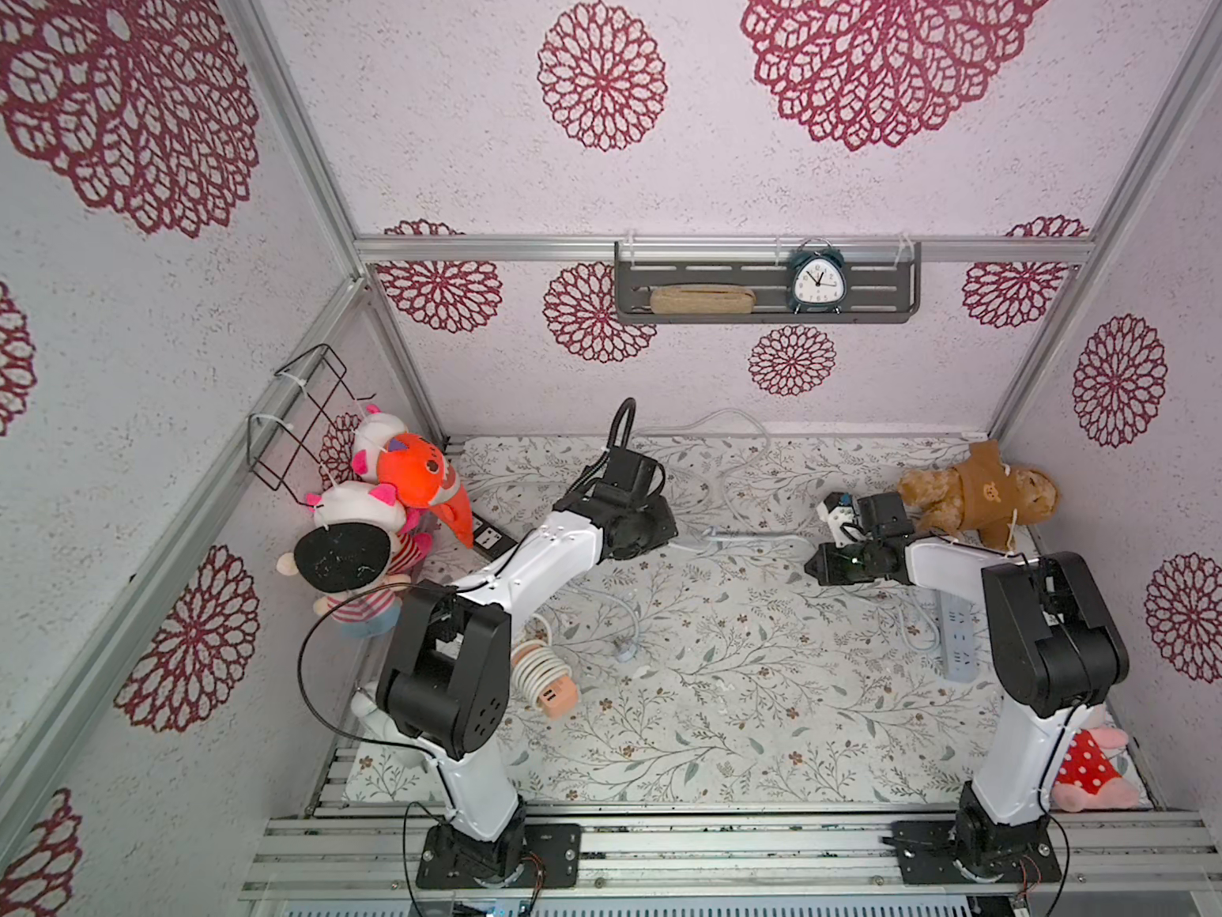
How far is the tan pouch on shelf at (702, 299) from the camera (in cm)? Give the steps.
Physical size: about 16.4 cm
Edge pixels: (649, 299), (756, 299)
Size in the image = 756 - 649 = 107 px
Focal length: about 590 px
Distance = focal length * physical size / size in the image = 590 * 16.4 / 107 = 90.4 cm
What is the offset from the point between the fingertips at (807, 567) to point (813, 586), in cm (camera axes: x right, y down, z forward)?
1.3, 3.4, 1.0
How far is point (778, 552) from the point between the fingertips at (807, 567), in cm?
7.0
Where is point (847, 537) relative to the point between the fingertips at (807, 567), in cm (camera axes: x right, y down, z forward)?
4.6, -5.7, -8.6
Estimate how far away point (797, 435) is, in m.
1.255
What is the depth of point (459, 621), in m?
0.518
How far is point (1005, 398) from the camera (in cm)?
120.4
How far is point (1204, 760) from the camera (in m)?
0.779
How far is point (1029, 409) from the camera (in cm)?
118.3
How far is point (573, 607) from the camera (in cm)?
99.2
